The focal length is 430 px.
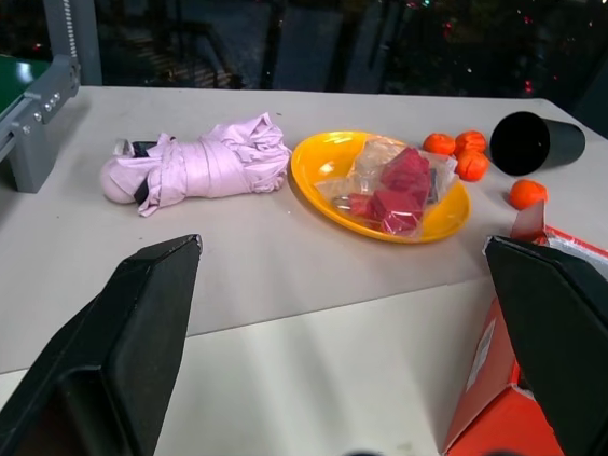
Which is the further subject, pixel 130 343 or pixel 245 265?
pixel 245 265

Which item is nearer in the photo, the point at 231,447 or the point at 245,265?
the point at 231,447

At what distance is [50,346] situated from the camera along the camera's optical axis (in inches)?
2.50

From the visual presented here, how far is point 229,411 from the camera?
0.251m

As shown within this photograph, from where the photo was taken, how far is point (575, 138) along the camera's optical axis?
1.777 ft

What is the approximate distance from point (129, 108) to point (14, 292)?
29.5 centimetres

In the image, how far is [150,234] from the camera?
35.3 centimetres

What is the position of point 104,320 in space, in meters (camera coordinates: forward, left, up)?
(0.066, 0.031, -0.014)

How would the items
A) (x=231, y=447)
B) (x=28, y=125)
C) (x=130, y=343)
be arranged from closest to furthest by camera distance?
(x=130, y=343) < (x=231, y=447) < (x=28, y=125)

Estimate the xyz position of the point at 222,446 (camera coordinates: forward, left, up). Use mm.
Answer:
(234, 45, -122)

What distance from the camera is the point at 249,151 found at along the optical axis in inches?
15.19

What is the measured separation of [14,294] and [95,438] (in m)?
0.274

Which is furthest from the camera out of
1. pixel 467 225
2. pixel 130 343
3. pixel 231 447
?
pixel 467 225

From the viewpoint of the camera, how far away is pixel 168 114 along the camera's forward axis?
1.689 ft

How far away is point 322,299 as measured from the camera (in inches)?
13.22

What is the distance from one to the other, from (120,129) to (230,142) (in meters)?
0.158

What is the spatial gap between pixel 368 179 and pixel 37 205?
0.299 m

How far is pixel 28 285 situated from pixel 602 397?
1.074ft

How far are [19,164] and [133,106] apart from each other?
0.673 ft

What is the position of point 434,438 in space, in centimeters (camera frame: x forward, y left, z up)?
(26.1, -8.1, -13.1)

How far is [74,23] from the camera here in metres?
0.617

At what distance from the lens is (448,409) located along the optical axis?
0.277 meters

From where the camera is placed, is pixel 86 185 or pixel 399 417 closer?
pixel 399 417
